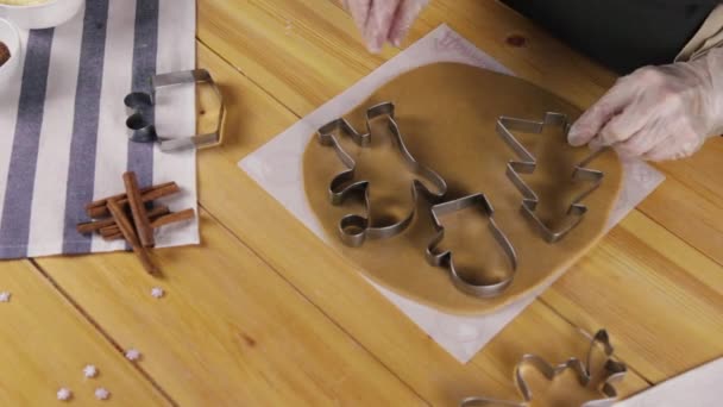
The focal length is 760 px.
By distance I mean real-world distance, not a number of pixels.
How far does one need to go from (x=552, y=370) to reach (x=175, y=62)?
1.81ft

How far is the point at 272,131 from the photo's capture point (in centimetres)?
85

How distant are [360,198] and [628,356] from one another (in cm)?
30

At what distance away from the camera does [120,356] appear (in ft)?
2.22

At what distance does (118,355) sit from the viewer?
678 mm

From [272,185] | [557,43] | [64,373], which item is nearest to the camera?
[64,373]

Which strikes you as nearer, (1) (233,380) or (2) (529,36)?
(1) (233,380)

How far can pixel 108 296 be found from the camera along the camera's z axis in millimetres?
714

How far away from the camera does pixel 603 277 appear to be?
76cm

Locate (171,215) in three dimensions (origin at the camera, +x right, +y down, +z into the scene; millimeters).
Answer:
(-190, 12, 758)

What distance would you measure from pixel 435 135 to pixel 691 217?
0.29 m

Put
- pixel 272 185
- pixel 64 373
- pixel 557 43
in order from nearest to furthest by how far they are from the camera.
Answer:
pixel 64 373
pixel 272 185
pixel 557 43

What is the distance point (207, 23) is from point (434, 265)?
1.42 feet

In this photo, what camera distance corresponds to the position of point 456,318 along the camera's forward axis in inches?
28.3

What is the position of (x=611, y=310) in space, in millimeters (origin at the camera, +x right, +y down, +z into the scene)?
(243, 103, 736)

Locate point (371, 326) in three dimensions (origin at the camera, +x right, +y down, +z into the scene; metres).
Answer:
(0.01, 0.11, 0.71)

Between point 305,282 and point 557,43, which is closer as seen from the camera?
point 305,282

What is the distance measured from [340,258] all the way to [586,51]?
0.42 metres

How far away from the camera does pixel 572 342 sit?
0.71m

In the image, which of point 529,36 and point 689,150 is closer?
point 689,150

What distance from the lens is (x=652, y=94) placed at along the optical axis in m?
0.78

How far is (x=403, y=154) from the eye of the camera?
0.82 metres

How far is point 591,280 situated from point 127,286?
1.49 ft
